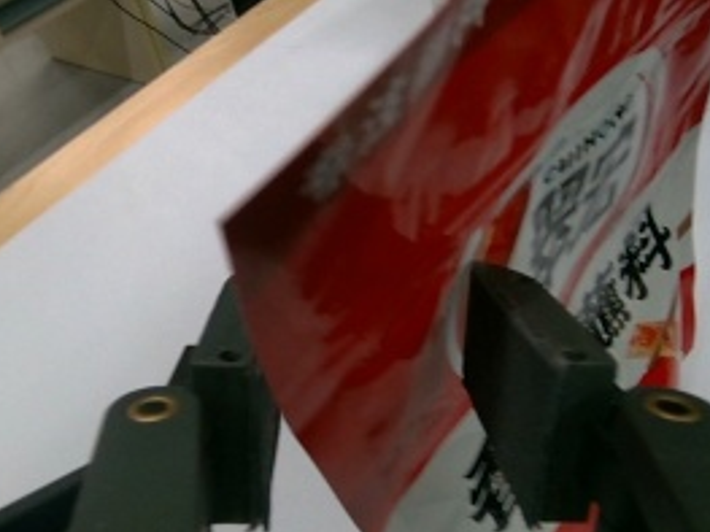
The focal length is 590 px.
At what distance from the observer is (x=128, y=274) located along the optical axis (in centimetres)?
34.5

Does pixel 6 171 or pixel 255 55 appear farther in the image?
pixel 6 171

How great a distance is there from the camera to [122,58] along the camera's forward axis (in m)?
1.683

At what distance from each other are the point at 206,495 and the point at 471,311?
4.8 cm

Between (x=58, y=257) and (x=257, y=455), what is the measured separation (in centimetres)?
33.6

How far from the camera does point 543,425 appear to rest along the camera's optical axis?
7.2 centimetres

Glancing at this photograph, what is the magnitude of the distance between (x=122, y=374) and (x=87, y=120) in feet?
5.066

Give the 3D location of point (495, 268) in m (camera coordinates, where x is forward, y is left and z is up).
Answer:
(0.098, -0.023, -0.001)

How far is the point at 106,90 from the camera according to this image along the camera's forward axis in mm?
1715

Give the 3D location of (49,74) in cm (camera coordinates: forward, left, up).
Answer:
(182.6, 98.8, 62.1)

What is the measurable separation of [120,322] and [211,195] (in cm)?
10.9

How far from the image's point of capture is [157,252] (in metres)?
0.354

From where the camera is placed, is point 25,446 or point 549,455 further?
point 25,446

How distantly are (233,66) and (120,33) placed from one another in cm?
130.4

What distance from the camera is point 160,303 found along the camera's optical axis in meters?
0.326

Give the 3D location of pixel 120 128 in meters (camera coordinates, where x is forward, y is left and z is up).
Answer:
(0.491, 0.202, 0.119)

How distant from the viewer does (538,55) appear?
9.4cm

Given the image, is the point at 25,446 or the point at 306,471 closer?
the point at 306,471

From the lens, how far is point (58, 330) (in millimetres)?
320

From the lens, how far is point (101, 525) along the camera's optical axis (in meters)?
0.053

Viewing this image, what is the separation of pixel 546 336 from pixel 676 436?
18mm

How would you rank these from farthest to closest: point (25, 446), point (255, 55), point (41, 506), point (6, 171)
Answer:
point (6, 171)
point (255, 55)
point (25, 446)
point (41, 506)

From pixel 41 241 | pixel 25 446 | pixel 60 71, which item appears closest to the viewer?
pixel 25 446
